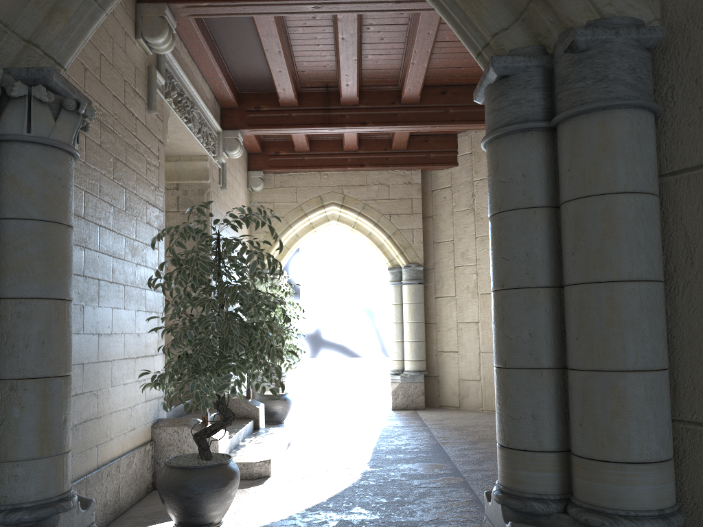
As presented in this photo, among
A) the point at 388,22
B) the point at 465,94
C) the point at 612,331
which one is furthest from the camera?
the point at 465,94

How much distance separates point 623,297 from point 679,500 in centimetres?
59

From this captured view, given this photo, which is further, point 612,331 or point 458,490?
point 458,490

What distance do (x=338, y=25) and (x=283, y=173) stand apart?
326 cm

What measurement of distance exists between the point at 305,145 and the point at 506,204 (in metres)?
5.63

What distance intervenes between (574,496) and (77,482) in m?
2.14

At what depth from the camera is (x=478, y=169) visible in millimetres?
7180

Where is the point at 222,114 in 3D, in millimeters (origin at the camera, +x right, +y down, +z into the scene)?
(-1262, -1732, 5930)

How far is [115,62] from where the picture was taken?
331 centimetres

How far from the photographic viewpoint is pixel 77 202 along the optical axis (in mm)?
2821

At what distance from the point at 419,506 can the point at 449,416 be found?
3481 mm

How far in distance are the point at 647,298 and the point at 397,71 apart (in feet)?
14.9

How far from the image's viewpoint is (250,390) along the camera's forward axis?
5467mm

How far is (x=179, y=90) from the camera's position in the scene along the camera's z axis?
4.44 m

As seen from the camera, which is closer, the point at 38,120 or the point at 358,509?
the point at 38,120

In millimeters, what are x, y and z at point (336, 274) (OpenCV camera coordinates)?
(-237, -261, 9321)

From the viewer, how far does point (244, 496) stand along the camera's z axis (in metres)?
3.54

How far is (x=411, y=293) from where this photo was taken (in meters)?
7.39

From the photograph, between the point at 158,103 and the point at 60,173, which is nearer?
the point at 60,173

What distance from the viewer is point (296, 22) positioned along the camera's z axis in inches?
185

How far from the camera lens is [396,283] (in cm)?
757

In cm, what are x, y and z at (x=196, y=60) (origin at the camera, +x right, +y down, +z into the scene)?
(-125, -186, 490)

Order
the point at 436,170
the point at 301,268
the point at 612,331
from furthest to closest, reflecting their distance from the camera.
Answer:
the point at 301,268 > the point at 436,170 > the point at 612,331
